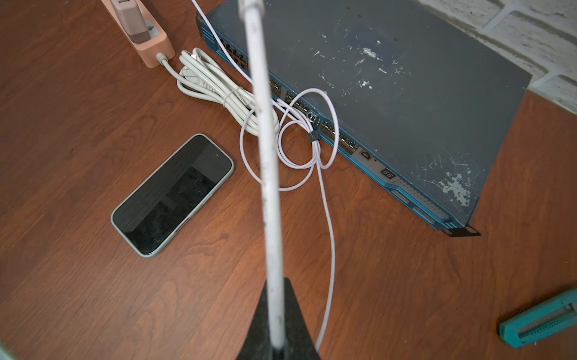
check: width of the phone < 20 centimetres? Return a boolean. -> true
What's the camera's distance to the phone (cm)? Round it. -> 25 centimetres
